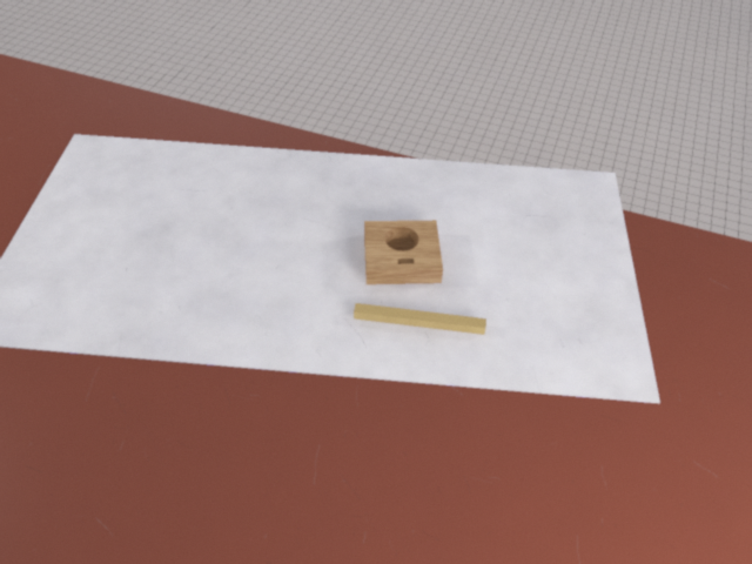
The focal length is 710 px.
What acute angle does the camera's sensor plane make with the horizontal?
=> 41°.
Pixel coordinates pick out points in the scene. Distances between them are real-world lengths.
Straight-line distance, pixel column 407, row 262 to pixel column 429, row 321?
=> 7.5 cm.
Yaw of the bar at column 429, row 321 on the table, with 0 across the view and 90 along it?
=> 8°.
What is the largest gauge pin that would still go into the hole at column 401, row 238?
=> 3.6 cm.
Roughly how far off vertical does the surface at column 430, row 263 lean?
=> 87°.
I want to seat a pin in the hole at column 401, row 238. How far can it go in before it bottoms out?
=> 1.7 cm.
